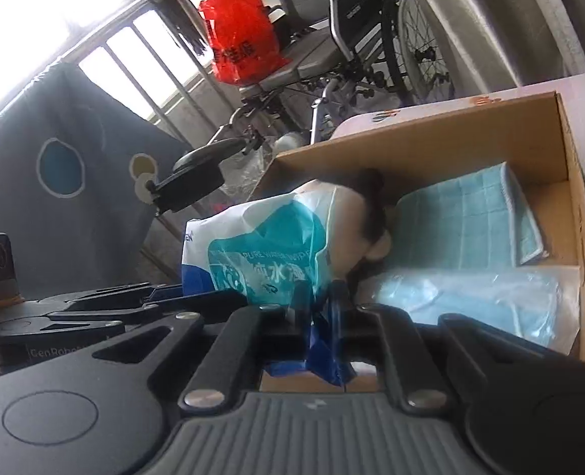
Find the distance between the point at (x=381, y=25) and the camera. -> 47.9 inches
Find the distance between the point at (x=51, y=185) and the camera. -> 48.3 inches
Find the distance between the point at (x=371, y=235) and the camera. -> 16.8 inches
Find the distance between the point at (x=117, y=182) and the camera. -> 56.4 inches
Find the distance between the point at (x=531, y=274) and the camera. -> 12.5 inches
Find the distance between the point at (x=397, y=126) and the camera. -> 16.5 inches
